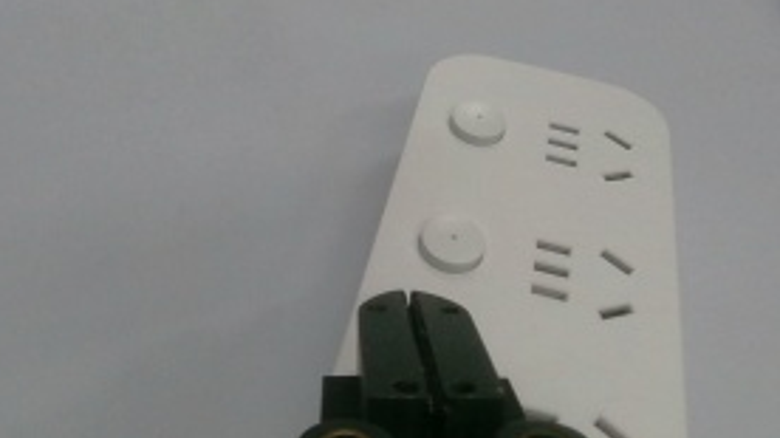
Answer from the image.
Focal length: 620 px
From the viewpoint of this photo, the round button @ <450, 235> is 13 cm away.
